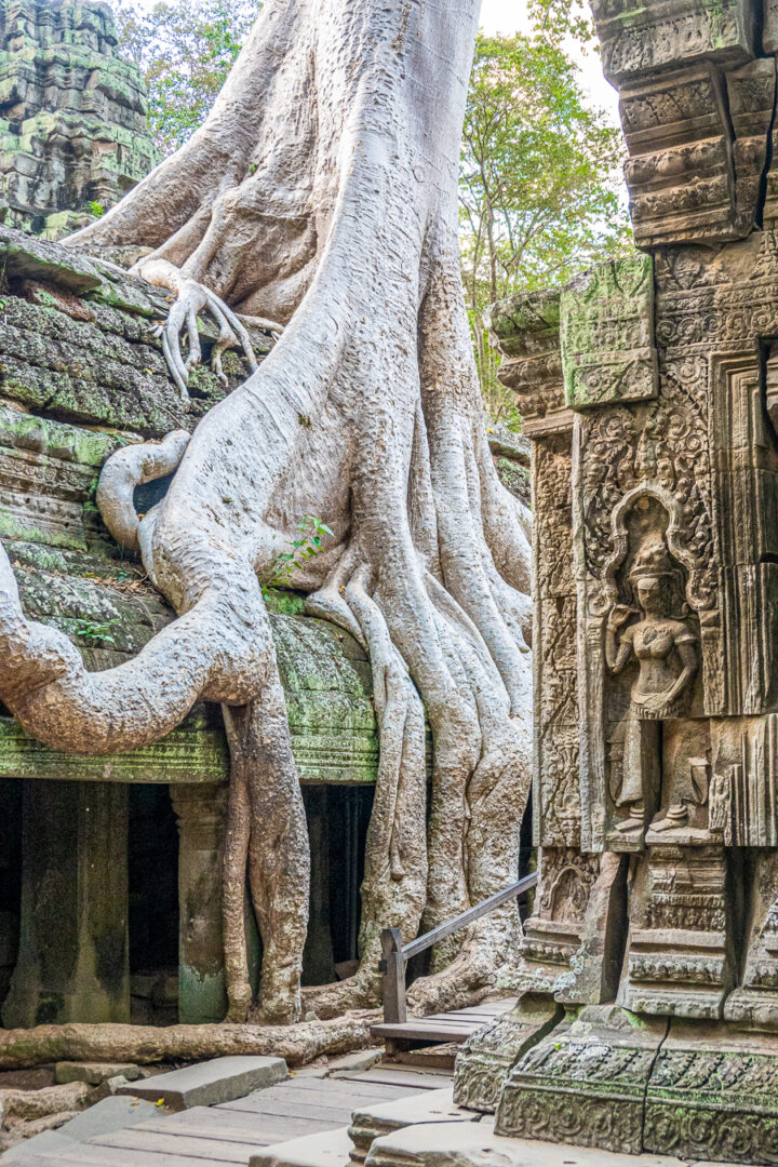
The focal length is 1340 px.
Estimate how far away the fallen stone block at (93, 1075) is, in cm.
585.9
